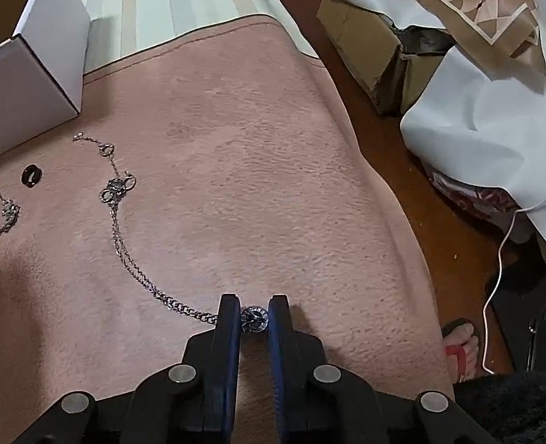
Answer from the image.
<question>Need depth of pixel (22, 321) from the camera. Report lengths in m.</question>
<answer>~0.138 m</answer>
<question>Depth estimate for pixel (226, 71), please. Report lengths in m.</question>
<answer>~0.185 m</answer>
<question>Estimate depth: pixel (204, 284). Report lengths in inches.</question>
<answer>~5.5 in</answer>
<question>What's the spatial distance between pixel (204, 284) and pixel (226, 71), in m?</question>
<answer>~0.120 m</answer>
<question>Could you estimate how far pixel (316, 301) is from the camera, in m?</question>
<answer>~0.135 m</answer>
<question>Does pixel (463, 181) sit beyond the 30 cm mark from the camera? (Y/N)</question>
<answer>Y</answer>
